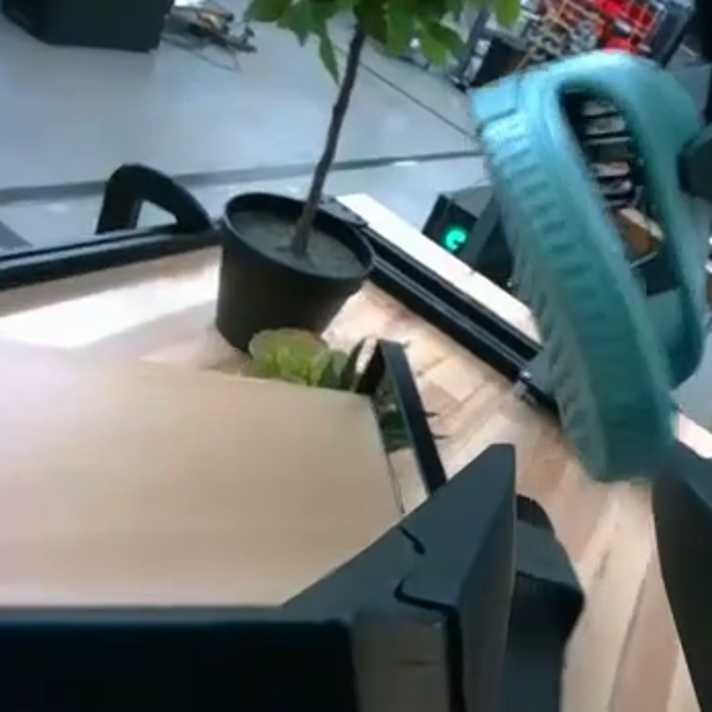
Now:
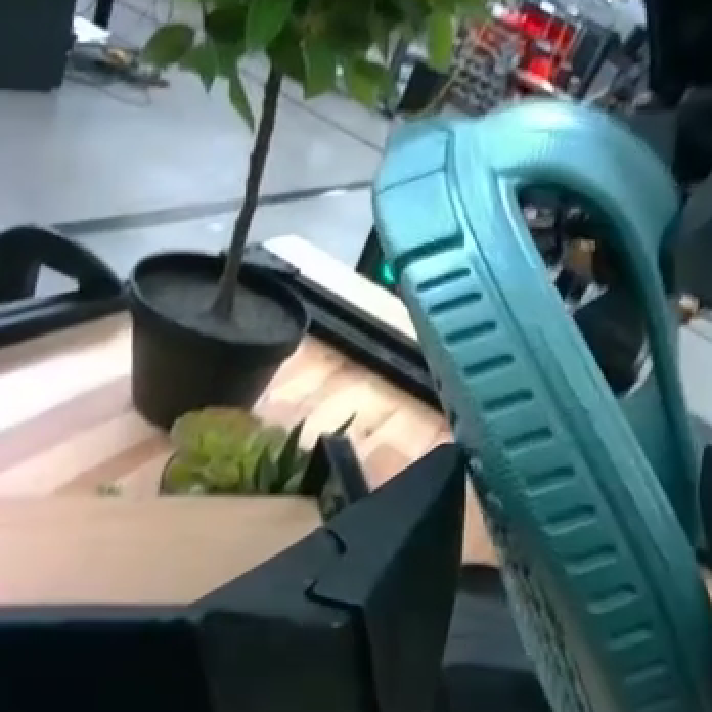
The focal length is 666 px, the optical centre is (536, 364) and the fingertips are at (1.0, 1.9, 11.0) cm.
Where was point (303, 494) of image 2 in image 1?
[360, 392]
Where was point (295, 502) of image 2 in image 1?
[354, 398]
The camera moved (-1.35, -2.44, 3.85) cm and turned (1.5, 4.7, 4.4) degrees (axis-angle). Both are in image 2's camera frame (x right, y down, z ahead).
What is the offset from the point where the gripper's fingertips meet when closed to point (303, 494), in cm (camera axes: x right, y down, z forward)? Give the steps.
In image 1: (360, 392)
Lens distortion: small
Corrected for the turn = (360, 392) rotated by (-1.5, -4.7, -4.4) degrees = (303, 426)
Shift in y = 426 − 494 = -68 px
Pixels from centre = 426 − 364 = 62 px
Depth = (focal length × move down − pixels from centre × move ahead) ÷ shift = (666 × (-2.44) − 62 × 3.85) ÷ (-68) = (-1625.04 − 238.7) ÷ (-68) = -1863.74 ÷ (-68) = 27.4 cm
Right of the camera = (x − centre x) × depth ÷ focal length = (303 − 536) × 27.4 ÷ 666 = -9.6 cm
Down from the camera = (y − centre y) × depth ÷ focal length = (494 − 364) × 27.4 ÷ 666 = 5.3 cm
From the fingertips = (right, down, depth) − fingertips = (-9.6, 5.3, 27.4) − (1.0, 1.9, 11.0) = (-10.6, 3.4, 16.4) cm
Between the fingers? no
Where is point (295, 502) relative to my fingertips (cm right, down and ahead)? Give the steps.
In image 1: (354, 398)
Lens distortion: small
Corrected for the turn = (354, 398) rotated by (-1.5, -4.7, -4.4) degrees = (297, 433)
Shift in y = 433 − 502 = -69 px
Pixels from centre = 433 − 364 = 69 px
Depth = (focal length × move down − pixels from centre × move ahead) ÷ shift = (666 × (-2.44) − 69 × 3.85) ÷ (-69) = (-1625.04 − 265.65) ÷ (-69) = -1890.69 ÷ (-69) = 27.4 cm
Right of the camera = (x − centre x) × depth ÷ focal length = (295 − 536) × 27.4 ÷ 666 = -9.9 cm
Down from the camera = (y − centre y) × depth ÷ focal length = (502 − 364) × 27.4 ÷ 666 = 5.7 cm
From the fingertips = (right, down, depth) − fingertips = (-9.9, 5.7, 27.4) − (1.0, 1.9, 11.0) = (-10.9, 3.8, 16.4) cm
Between the fingers? no
